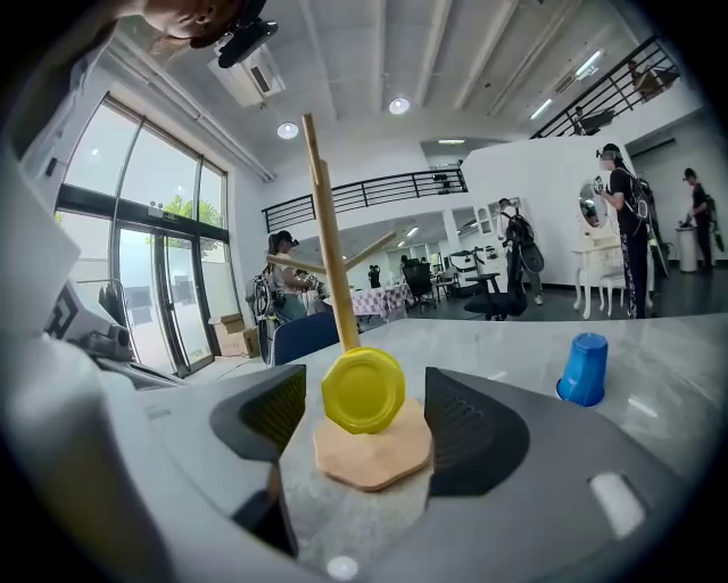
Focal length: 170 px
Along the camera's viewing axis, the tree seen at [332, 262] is 0.17 metres out.
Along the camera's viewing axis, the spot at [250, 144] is 3.71 metres out.
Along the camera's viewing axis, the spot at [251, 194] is 4.10 metres out.
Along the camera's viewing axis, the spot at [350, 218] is 4.56 metres out.
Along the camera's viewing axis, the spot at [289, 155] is 4.54 metres out.
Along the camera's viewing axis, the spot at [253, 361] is 2.26 metres out.
